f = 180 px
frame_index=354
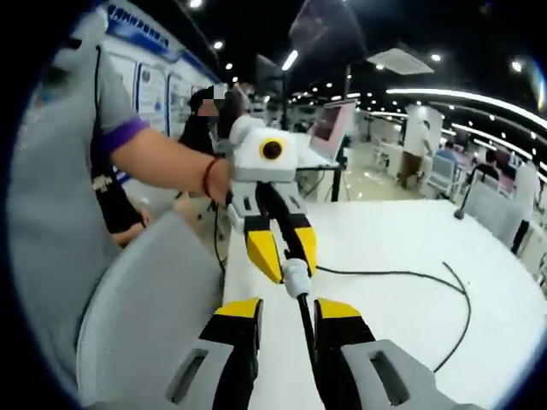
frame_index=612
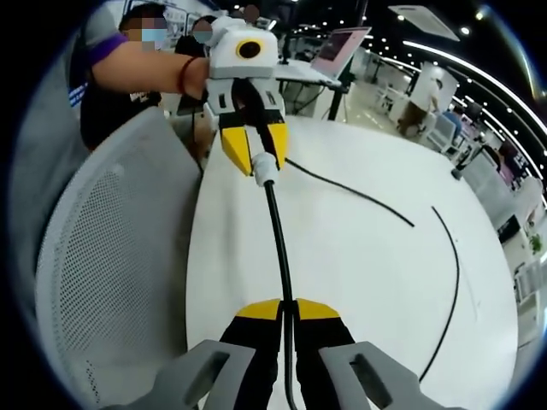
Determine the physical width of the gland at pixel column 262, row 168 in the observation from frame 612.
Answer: 1.9 cm
